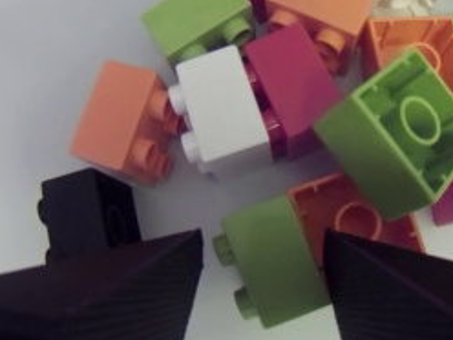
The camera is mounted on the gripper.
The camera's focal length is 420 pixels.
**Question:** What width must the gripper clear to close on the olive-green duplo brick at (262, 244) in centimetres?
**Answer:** 1.9 cm.

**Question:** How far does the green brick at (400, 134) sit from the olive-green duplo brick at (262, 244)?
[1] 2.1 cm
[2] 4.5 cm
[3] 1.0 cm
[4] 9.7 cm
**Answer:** [2]

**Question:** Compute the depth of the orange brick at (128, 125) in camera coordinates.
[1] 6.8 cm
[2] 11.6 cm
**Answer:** [2]

